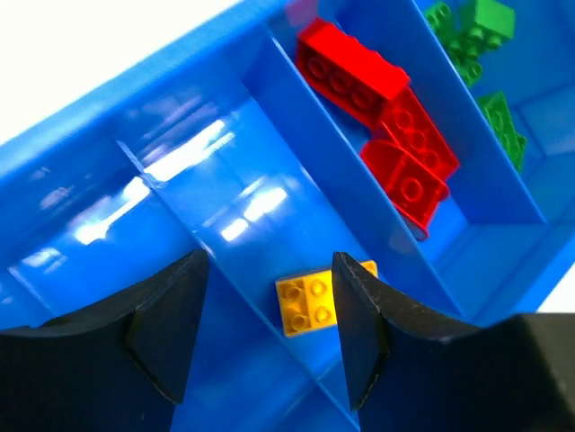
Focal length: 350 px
To list the red lego at (344,71) ahead of the green lego at (494,107) when naming things across the image from one edge to the other, which edge, right or left, do you begin at?
=> left
If motion from the green lego at (494,107)'s position to the red lego at (344,71)'s position continued one more equal step, would it end up to the right or left of the red lego at (344,71)?
=> left
